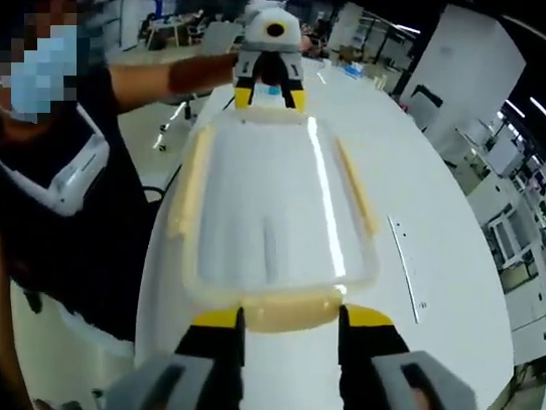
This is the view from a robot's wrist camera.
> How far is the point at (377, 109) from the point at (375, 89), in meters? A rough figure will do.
0.53 meters
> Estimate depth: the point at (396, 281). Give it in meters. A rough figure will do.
0.40 meters
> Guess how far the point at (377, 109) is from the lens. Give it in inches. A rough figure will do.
41 inches
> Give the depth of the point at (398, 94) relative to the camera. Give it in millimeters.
2842 millimeters
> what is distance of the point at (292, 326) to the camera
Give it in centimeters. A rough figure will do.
11 centimeters
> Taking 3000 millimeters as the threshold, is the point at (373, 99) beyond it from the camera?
no
